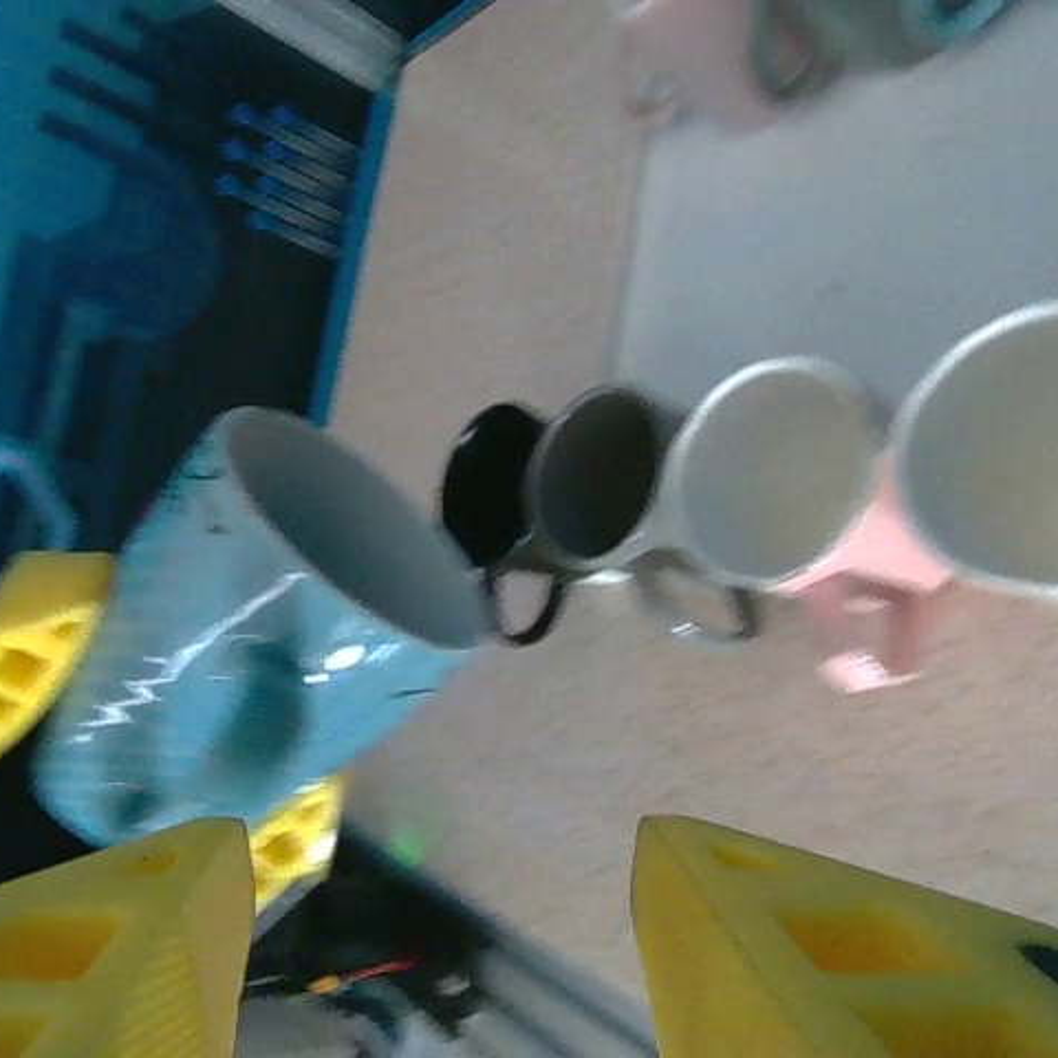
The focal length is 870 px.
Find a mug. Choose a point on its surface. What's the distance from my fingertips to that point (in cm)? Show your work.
Where the fingertips would meet: pixel (441, 858), depth ≈ 9.3 cm
Mug: pixel (289, 607), depth ≈ 17.1 cm
Ahead = object depth - fingertip depth = 17.1 - 9.3 = 7.8 cm
Right of the fingertips ≈ -2.9 cm
Down from the fingertips ≈ -2.1 cm
Total distance = √(ahead² + right² + down²) = √(7.8² + (-2.9)² + (-2.1)²) = 8.6 cm
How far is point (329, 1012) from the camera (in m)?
0.597
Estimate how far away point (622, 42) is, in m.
0.591
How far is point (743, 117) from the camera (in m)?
0.472
